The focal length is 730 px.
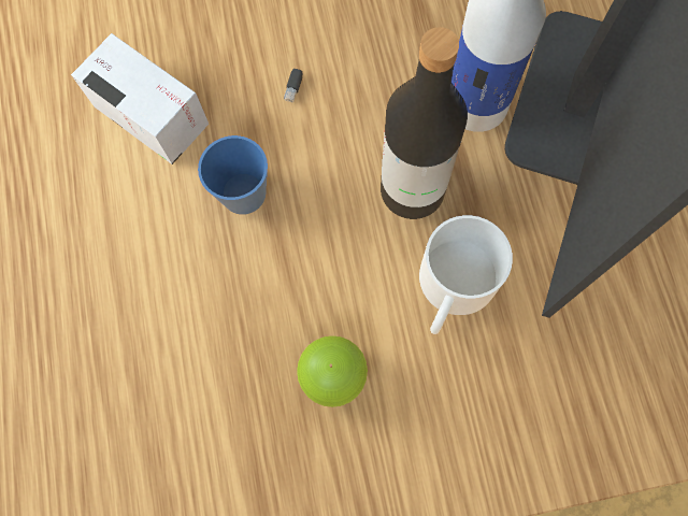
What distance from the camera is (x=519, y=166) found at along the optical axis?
855 mm

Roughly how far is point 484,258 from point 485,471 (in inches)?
9.13

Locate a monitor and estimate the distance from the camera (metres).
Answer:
(639, 124), 0.573 metres

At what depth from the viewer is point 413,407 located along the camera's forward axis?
78.4 centimetres

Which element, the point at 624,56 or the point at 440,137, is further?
the point at 624,56

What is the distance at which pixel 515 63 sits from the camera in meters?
0.73

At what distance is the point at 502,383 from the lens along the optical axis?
2.589 feet

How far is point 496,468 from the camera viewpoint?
2.507 ft

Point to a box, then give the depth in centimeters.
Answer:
(141, 98), 81.0 centimeters

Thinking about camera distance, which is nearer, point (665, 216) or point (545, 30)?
point (665, 216)

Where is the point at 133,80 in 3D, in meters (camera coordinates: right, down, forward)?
(-0.235, -0.199, 0.817)

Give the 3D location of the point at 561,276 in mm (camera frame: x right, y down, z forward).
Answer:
(206, 18, 688)

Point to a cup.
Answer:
(234, 173)

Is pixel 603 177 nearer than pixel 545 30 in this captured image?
Yes

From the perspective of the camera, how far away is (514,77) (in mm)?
765

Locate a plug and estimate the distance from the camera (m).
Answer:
(292, 85), 0.881 m

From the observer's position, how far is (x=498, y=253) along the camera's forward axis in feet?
2.59

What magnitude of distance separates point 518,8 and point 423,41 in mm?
152

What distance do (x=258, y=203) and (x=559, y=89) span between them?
0.39 m

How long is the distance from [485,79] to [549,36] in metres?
0.20

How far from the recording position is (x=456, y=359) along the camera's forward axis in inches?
31.39
